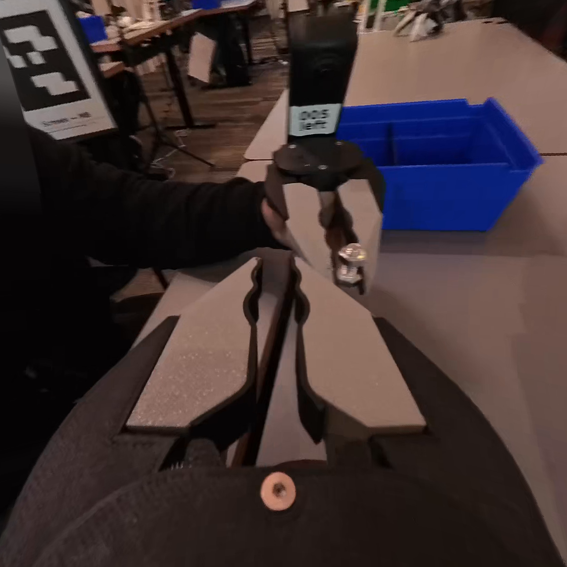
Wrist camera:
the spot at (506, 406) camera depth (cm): 26
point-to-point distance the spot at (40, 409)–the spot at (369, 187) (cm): 45
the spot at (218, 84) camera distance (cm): 396
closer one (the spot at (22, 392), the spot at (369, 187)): spot at (369, 187)
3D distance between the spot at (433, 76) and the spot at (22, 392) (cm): 116
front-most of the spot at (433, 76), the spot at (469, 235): spot at (469, 235)
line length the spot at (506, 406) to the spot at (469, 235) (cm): 24
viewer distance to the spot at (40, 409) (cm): 36
